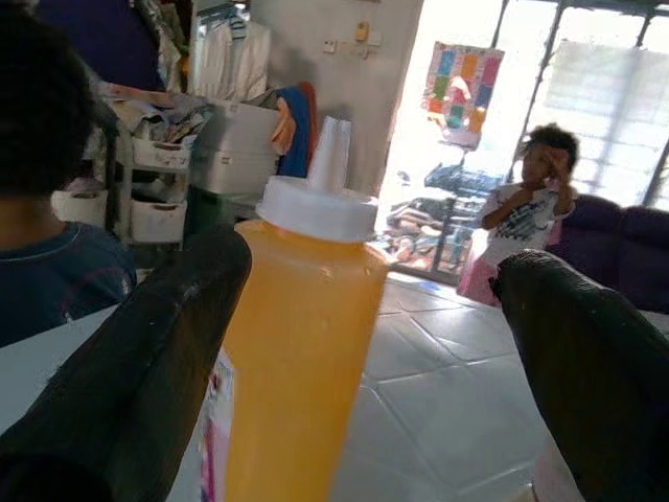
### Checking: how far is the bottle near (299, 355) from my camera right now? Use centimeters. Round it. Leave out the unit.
14

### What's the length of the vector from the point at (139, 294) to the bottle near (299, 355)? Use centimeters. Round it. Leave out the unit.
8

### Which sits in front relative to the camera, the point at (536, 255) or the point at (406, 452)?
point at (536, 255)

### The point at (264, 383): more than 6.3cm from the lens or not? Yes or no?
yes

